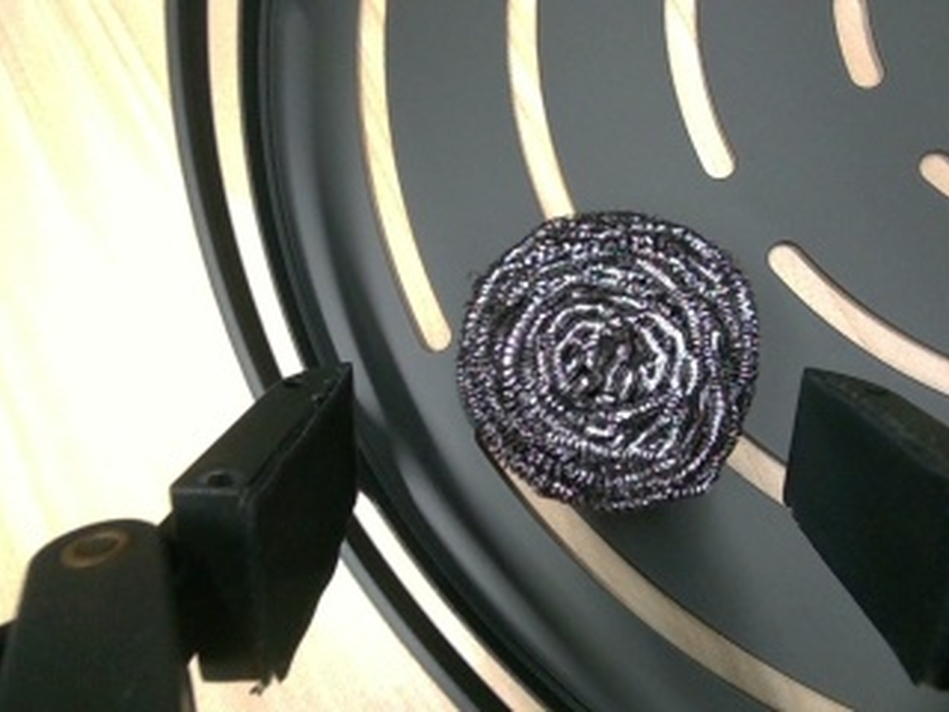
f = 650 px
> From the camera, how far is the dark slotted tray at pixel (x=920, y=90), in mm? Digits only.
152
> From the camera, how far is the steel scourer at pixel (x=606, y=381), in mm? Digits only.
116
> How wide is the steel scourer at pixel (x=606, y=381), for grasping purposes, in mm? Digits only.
54
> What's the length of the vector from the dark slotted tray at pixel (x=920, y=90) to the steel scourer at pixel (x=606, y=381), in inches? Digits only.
4.4
